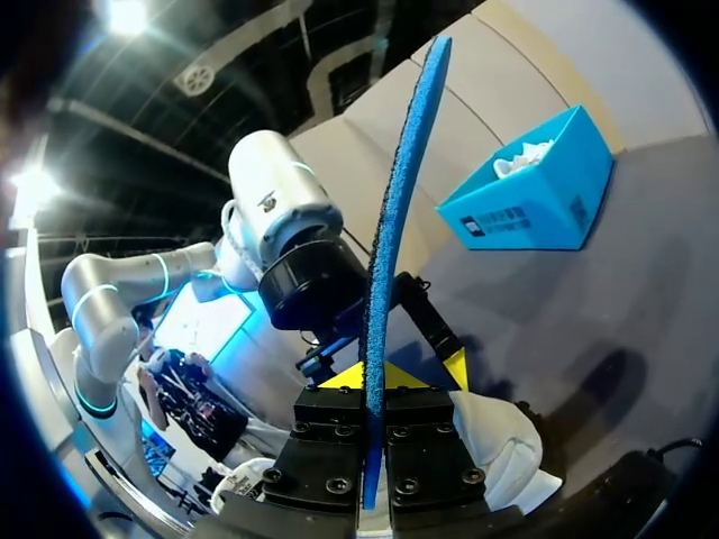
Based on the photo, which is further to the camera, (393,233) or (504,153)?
(504,153)

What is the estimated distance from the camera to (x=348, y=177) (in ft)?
5.202

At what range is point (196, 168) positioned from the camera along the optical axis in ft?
9.670

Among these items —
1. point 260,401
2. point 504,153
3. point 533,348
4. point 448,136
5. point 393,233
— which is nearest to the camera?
point 393,233

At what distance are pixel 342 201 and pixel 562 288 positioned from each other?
1483mm

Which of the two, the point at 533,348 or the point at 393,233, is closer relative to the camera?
the point at 393,233

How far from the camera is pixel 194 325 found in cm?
157.9

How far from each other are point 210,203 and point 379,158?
391.7 centimetres

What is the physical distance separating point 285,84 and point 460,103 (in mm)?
3313

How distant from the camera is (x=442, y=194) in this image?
5.831ft

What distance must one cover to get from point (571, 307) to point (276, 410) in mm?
2245

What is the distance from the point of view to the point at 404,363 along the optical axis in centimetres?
42.4

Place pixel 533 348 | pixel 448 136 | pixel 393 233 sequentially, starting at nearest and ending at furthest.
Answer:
pixel 393 233 → pixel 533 348 → pixel 448 136

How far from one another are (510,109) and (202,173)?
4.620m

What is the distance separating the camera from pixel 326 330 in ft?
0.648

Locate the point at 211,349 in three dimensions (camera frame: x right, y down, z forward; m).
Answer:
(-1.419, 0.637, 1.621)

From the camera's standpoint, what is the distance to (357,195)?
1590 millimetres

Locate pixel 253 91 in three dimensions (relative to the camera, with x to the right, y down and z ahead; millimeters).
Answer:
(-1996, -3025, 2584)

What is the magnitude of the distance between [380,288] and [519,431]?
0.120 meters

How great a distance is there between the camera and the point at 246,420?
39.72 inches

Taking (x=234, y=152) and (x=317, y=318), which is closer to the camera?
(x=317, y=318)

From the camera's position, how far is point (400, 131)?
1.647 meters

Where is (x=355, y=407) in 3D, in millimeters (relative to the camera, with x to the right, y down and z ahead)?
(-7, 45, 72)
